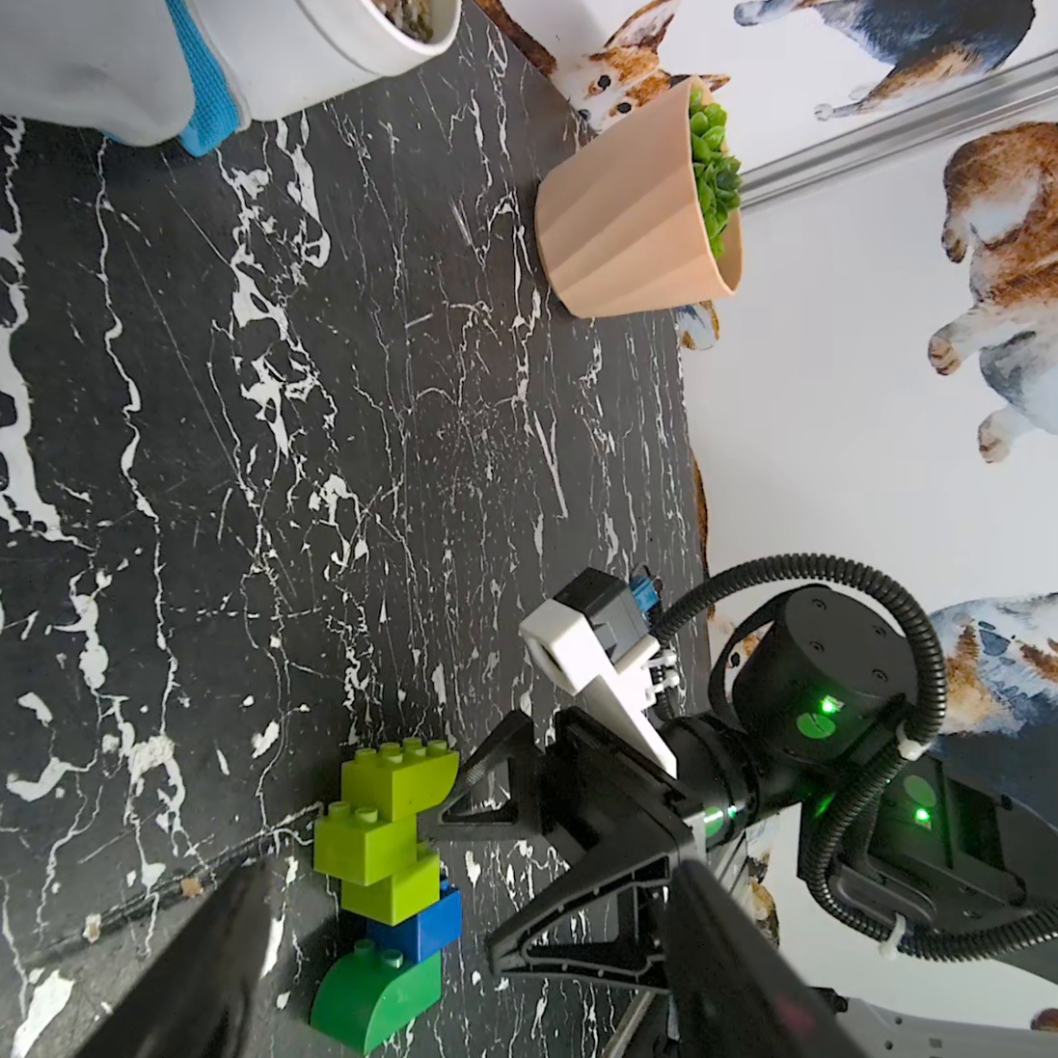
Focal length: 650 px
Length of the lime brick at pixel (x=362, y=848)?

4.3 centimeters.

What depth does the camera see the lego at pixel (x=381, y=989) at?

26.2 centimeters.

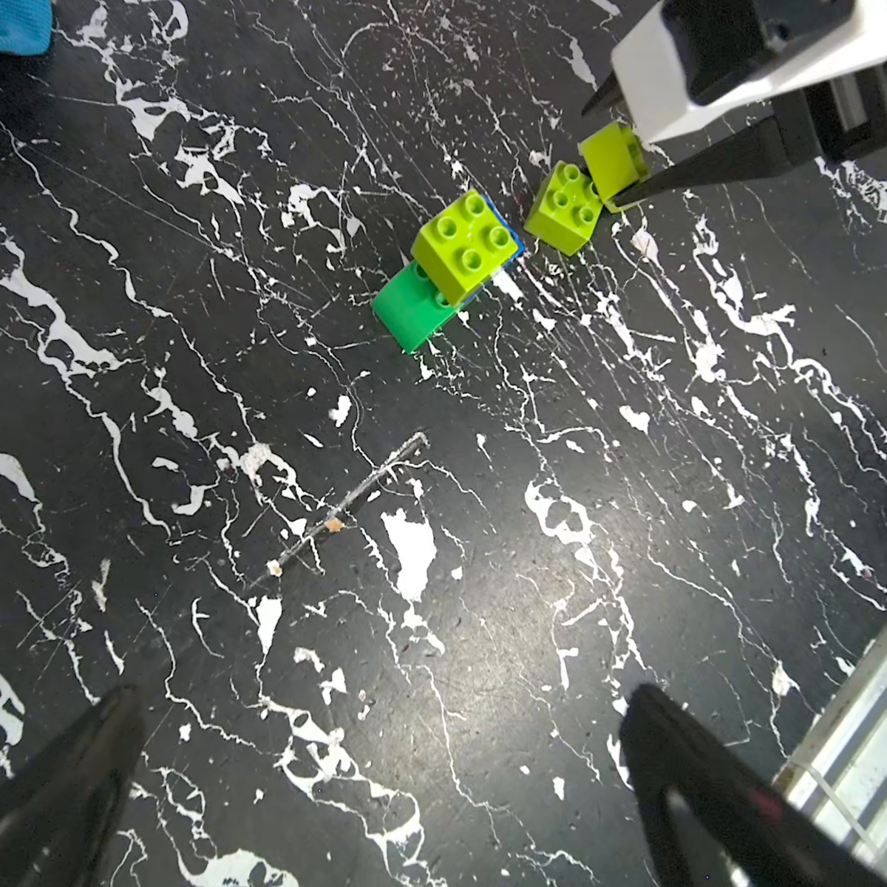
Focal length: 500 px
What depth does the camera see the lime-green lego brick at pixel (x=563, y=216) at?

26.2 centimeters.

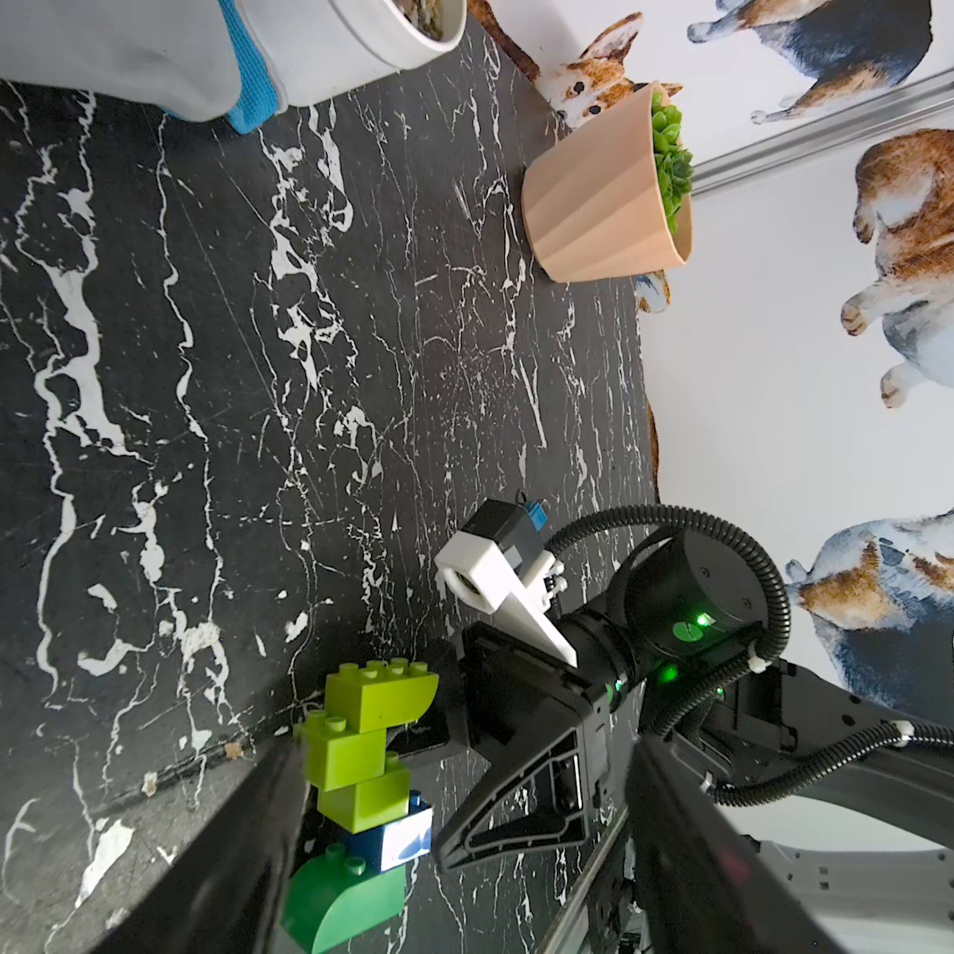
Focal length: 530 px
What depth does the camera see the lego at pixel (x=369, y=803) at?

24.1 centimeters.

